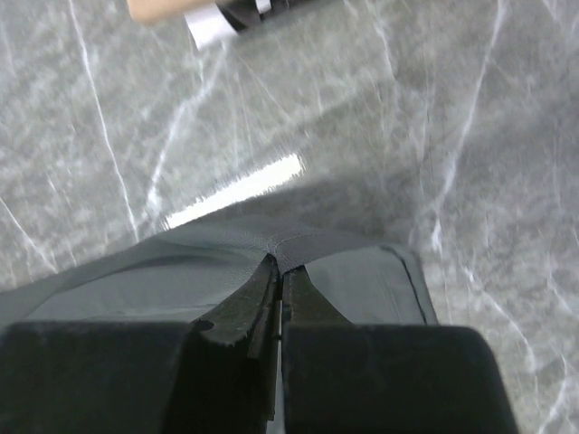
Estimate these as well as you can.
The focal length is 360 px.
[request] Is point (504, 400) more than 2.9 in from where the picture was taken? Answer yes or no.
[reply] no
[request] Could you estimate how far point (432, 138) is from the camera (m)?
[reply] 0.222 m
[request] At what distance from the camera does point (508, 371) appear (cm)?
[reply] 24.0 cm
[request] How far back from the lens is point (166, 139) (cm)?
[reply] 27.3 cm
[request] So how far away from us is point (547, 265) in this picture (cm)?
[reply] 22.0 cm
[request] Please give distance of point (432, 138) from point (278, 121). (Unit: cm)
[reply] 10.3 cm
